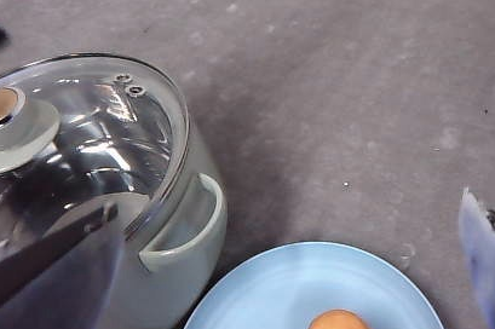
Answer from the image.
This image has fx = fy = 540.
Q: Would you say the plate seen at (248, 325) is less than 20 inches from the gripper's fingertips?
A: Yes.
